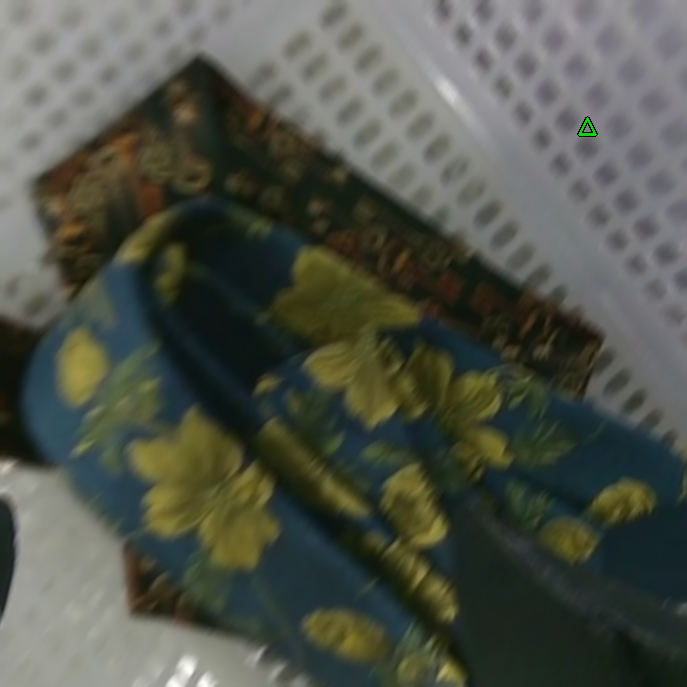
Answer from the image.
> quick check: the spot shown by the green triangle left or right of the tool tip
right
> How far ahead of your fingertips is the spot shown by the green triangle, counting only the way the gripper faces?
~137 millimeters
